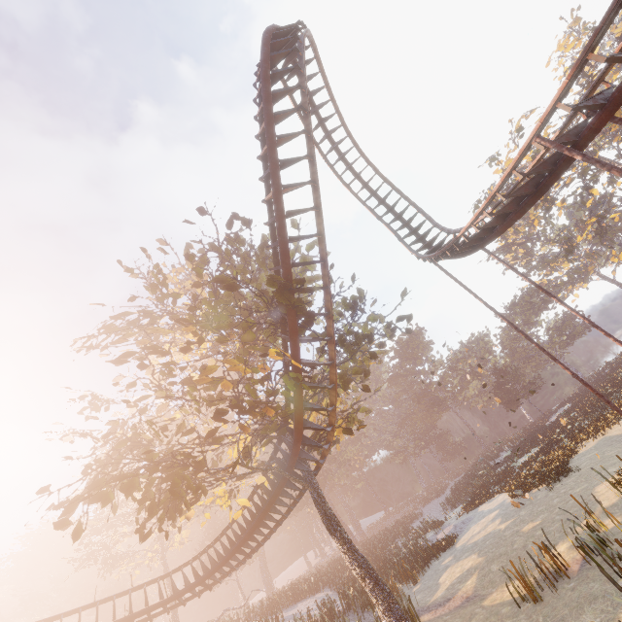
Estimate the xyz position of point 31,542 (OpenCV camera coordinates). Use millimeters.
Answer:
(-53710, 44556, 59781)

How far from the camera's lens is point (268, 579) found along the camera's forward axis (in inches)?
1906

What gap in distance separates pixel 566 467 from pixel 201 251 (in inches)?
1002

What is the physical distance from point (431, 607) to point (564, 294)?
201ft

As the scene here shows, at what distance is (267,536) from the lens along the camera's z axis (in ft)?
57.5

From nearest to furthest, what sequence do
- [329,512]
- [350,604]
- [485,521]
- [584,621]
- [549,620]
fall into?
[584,621]
[549,620]
[329,512]
[350,604]
[485,521]

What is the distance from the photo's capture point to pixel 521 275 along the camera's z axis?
14602 mm

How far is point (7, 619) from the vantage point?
49.9m

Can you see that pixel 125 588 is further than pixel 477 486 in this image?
Yes

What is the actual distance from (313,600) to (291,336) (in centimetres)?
2948

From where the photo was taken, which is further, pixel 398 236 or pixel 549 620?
pixel 398 236

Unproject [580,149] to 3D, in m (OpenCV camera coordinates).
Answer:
(7.33, -4.40, 8.45)

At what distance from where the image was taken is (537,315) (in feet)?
197

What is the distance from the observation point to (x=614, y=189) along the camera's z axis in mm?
41438

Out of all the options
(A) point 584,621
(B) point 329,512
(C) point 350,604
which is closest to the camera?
(A) point 584,621

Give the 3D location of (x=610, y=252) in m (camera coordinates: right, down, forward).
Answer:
(56.64, -11.11, 58.75)

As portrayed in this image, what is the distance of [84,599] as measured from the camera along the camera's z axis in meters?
52.1

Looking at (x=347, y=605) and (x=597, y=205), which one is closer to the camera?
(x=347, y=605)

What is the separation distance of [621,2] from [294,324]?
34.6ft

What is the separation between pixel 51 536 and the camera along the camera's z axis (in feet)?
197

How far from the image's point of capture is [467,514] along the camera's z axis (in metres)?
25.6

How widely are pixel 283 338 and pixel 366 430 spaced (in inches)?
2353

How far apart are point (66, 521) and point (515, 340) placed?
73806 mm
